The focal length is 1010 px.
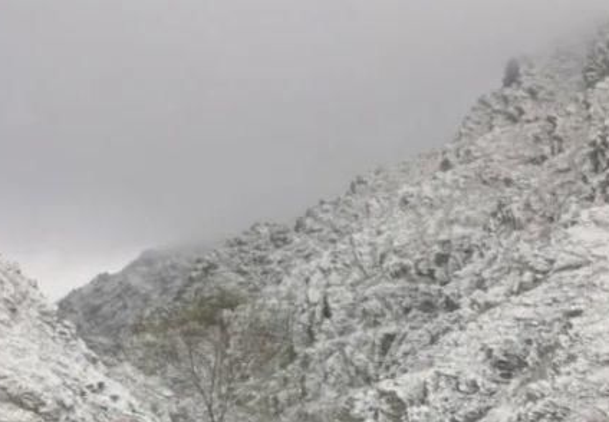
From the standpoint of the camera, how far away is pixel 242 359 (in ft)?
159

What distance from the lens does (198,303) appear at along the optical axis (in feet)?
197

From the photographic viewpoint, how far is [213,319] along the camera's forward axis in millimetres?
55995

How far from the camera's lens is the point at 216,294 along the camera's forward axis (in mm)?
63486

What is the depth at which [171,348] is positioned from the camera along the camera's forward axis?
196 ft

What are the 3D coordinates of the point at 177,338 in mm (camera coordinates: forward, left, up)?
(60175, 7671, -7703)

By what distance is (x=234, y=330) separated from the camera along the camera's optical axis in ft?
202

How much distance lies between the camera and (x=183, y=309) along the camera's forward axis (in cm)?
6226

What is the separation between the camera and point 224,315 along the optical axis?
5607cm

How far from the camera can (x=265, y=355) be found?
5764cm
